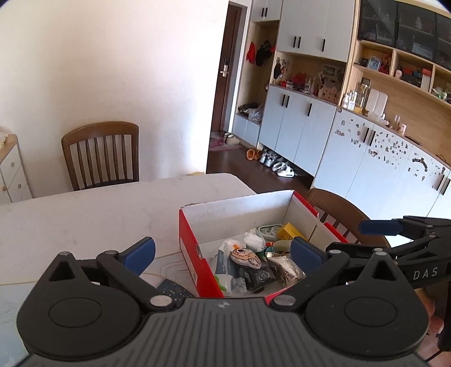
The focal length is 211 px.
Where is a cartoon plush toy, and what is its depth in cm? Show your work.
Position in the image: (245, 257)
Endpoints: (230, 253), (261, 262)
Span in pixels = sqrt((261 - 230)**2 + (262 - 253)**2) = 32 px
Actual span ~ 5.7 cm
Depth = focal length * actual span / span in pixels = 211 * 5.7 / 32 = 37.6 cm
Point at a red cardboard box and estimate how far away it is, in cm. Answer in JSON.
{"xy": [234, 211], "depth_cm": 43.8}
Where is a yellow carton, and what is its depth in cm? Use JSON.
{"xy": [289, 230], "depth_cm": 45.2}
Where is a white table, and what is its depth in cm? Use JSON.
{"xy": [84, 215], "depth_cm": 44.9}
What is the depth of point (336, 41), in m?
1.421
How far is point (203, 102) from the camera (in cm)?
128.9
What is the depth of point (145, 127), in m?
1.169
